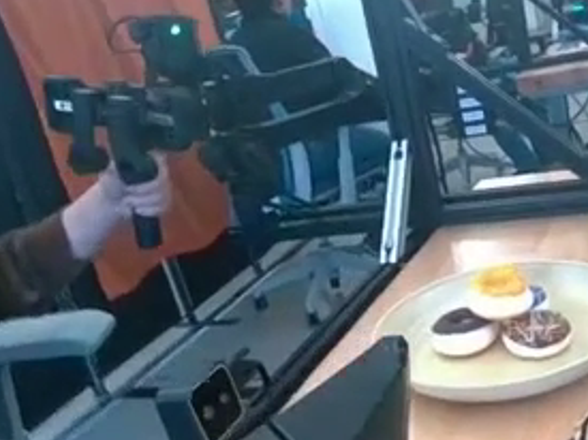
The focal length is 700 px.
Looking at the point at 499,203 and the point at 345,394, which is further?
the point at 499,203

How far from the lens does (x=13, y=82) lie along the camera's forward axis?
7.396 ft

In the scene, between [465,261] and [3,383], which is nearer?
[465,261]

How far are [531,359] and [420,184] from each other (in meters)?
0.357

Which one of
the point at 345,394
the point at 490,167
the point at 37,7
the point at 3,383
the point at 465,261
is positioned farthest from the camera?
the point at 37,7

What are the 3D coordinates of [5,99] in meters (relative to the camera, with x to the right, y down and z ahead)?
(-0.810, -0.341, 2.238)

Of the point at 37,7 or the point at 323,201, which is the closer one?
the point at 323,201

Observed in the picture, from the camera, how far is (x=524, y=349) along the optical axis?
44.9 cm

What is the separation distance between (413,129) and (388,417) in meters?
0.701

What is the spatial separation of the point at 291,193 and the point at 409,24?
0.267m

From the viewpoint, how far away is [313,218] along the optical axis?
2.902 feet

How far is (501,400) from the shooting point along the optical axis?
0.420 meters

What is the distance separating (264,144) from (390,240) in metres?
0.241

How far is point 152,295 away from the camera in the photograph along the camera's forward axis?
8.185 ft

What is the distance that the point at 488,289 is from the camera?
48.0 cm

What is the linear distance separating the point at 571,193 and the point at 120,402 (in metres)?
1.814

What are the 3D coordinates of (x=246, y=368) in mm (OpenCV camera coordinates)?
(-32, 104, 497)

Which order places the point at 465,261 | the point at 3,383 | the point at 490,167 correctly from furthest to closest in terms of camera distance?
1. the point at 3,383
2. the point at 490,167
3. the point at 465,261

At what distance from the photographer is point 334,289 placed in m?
0.682

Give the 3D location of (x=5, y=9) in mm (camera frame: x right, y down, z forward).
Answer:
(-782, -581, 2182)

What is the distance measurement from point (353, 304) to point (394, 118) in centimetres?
23.9

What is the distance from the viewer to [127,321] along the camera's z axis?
240.2 cm

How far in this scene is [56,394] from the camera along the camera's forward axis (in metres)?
2.123
